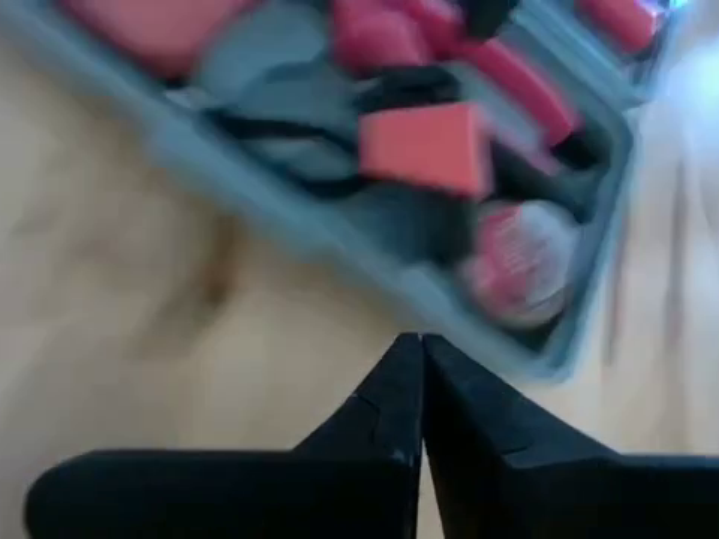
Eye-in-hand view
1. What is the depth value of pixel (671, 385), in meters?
0.189
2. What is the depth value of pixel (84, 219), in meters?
0.126
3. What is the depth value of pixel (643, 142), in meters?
0.233
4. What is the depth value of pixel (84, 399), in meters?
0.114
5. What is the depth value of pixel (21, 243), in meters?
0.119
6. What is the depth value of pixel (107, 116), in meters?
0.137
